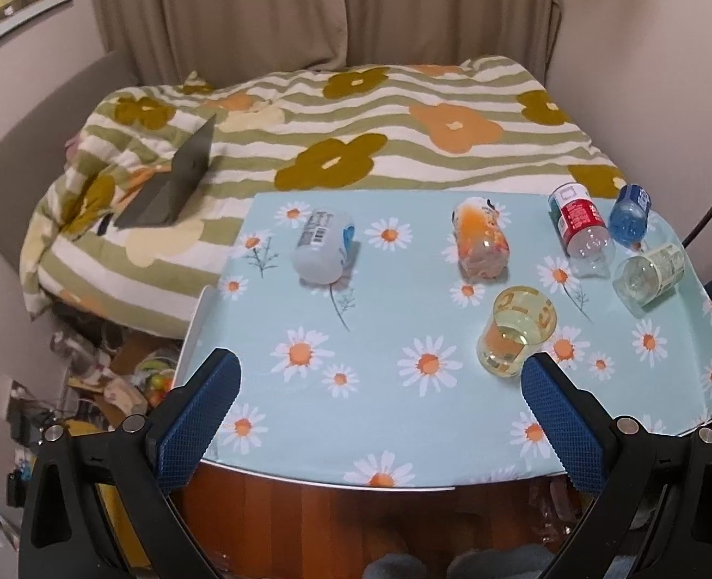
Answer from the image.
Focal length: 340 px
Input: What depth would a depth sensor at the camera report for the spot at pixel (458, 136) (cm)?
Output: 87
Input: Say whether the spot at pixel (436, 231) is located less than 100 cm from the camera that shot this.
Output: Yep
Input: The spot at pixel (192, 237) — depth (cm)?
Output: 75
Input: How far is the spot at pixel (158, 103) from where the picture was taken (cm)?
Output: 100
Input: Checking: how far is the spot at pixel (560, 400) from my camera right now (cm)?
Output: 8
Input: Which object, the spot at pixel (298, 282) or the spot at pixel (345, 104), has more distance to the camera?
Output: spot at pixel (345, 104)
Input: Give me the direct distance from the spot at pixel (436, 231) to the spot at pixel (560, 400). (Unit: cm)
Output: 37
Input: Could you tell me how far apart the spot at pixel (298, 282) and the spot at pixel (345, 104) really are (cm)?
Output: 88
